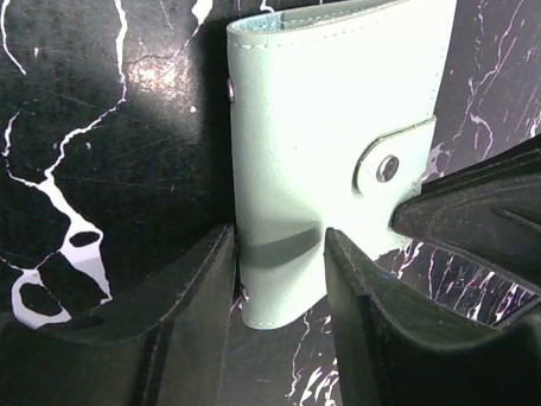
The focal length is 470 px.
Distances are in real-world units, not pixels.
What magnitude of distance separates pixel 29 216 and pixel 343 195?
8.8 cm

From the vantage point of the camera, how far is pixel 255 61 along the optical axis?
107 mm

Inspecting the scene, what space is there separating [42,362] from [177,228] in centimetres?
10.0

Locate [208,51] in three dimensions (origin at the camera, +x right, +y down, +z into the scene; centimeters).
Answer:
(-1.6, -3.8, 11.7)

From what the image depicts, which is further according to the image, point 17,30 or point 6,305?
point 6,305

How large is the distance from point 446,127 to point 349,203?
0.266ft

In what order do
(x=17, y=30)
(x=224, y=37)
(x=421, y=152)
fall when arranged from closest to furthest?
(x=17, y=30), (x=224, y=37), (x=421, y=152)

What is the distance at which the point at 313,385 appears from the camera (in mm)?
247

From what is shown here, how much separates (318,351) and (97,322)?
0.17 metres

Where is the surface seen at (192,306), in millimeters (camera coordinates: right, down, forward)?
(-14, 19, 85)

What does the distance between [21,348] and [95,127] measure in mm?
81

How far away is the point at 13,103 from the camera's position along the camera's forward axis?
0.315 feet

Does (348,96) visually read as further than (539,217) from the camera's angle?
No

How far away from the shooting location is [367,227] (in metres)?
0.17

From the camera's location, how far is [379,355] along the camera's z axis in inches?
2.73

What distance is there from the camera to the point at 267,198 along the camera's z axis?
0.434 ft

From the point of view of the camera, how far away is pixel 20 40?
0.09 m

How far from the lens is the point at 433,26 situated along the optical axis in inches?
5.24

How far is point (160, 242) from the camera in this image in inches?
5.43

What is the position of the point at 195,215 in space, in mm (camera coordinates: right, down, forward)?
(-22, 4, 141)

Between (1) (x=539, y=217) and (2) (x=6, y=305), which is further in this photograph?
(1) (x=539, y=217)

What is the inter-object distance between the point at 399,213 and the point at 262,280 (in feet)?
0.20

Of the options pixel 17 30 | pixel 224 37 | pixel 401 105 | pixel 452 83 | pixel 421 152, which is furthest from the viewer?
pixel 452 83
